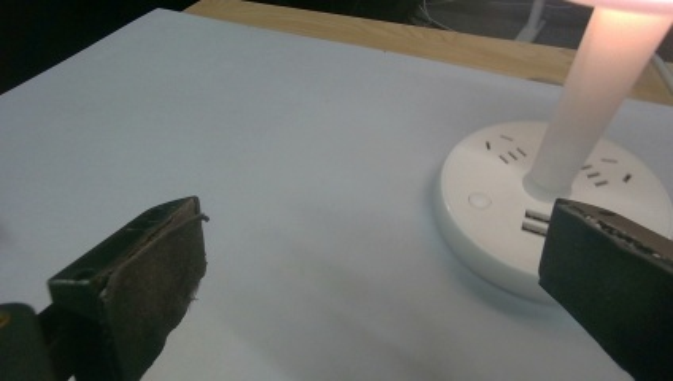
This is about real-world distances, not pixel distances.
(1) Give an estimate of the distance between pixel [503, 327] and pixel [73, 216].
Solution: ~311 millimeters
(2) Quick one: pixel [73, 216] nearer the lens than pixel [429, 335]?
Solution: no
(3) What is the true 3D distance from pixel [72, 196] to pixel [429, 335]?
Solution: ~297 millimeters
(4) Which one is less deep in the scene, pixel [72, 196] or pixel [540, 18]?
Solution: pixel [72, 196]
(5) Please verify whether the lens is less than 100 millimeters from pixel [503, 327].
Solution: no
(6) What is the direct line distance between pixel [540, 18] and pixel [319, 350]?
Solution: ~1804 millimeters
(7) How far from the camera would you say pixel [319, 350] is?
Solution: ~183 millimeters
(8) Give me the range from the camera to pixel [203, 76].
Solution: ~380 millimeters
